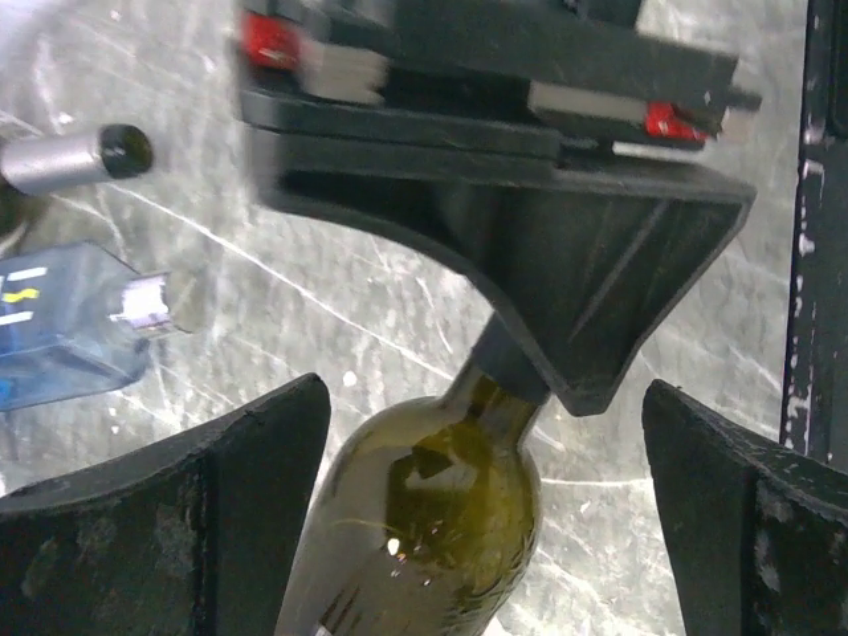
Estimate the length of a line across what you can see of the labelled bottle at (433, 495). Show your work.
Real span ≈ 6.5 cm
Edge pixels: (338, 456), (535, 538)
Apparent span = √((535 - 338)² + (538 - 456)²) = 213 px
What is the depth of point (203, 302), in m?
0.333
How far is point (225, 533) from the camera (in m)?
0.095
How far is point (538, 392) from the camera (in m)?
0.164
